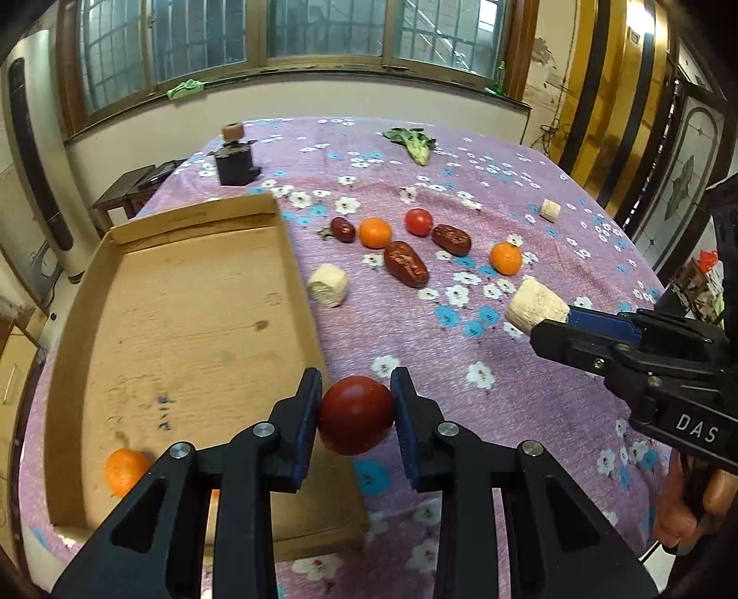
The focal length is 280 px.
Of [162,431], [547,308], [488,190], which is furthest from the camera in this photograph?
[488,190]

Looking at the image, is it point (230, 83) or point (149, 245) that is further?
point (230, 83)

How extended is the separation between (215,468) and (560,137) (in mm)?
1839

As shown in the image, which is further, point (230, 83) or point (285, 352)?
point (230, 83)

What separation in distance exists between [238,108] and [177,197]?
1106 millimetres

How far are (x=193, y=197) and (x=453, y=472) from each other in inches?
15.84

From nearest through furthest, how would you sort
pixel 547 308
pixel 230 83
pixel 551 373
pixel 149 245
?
1. pixel 547 308
2. pixel 551 373
3. pixel 149 245
4. pixel 230 83

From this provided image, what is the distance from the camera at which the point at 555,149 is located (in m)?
1.14

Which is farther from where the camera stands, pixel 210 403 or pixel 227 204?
pixel 227 204

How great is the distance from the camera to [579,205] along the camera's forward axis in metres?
0.44

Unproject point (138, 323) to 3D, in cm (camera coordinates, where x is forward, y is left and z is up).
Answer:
(19.3, 18.7, -1.8)

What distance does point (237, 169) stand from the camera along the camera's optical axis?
1.139ft

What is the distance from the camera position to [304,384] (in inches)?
4.17

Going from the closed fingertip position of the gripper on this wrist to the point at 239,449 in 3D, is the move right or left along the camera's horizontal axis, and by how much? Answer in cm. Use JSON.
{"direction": "left", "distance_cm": 3.2}

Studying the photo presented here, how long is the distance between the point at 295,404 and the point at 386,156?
479 mm

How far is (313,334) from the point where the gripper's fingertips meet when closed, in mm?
49

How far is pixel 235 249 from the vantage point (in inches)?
10.50

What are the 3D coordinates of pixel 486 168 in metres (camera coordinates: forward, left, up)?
(0.480, -0.263, 0.268)

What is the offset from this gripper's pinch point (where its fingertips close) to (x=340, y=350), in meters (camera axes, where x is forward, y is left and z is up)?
(0.075, 0.010, 0.000)

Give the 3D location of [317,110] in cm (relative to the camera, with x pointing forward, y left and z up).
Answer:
(111.1, 17.7, 90.3)

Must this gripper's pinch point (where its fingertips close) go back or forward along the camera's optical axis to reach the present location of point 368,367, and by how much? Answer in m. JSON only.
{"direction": "forward", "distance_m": 0.067}

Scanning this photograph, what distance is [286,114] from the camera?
111.4 centimetres

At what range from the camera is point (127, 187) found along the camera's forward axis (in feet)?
3.29

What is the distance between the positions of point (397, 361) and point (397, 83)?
134.6 cm

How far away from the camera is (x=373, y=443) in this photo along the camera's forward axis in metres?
0.10

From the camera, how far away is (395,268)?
0.807 feet

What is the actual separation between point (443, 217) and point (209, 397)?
0.986ft
